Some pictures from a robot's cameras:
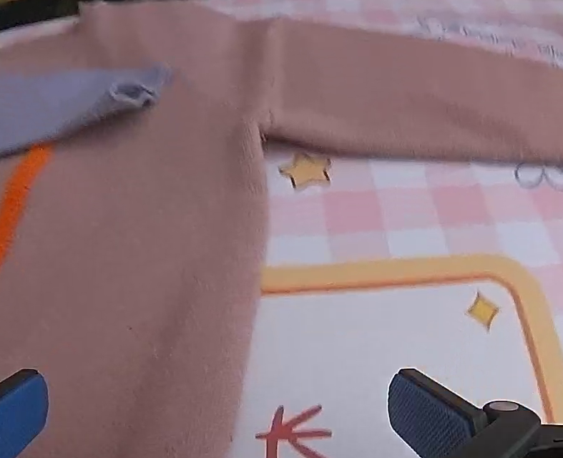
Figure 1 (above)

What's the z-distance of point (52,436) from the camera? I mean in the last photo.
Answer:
The depth is 17.0 cm.
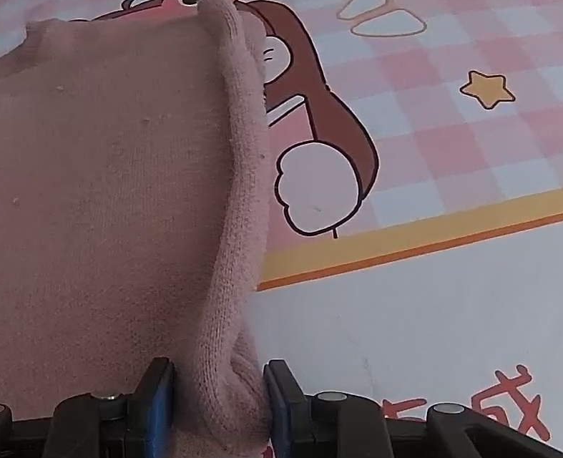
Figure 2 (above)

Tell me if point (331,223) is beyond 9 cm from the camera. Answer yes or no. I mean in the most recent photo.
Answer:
yes
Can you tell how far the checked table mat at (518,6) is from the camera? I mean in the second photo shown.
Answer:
It's about 26.8 cm away.
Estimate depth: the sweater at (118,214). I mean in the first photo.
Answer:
Approximately 24.7 cm.
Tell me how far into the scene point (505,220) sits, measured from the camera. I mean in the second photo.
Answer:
19.5 cm.
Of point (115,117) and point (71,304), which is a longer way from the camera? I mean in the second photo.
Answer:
That would be point (115,117).
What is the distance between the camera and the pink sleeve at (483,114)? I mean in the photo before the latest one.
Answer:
28.7 cm.
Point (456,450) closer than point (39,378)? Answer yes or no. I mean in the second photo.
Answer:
yes
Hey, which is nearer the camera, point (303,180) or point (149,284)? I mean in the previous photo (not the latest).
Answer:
The nearer one is point (149,284).
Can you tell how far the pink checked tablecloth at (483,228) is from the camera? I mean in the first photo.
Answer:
About 23.6 cm from the camera.
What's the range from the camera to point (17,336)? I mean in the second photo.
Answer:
Close to 16.6 cm.
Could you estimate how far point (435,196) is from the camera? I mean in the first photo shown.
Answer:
25.2 cm from the camera.
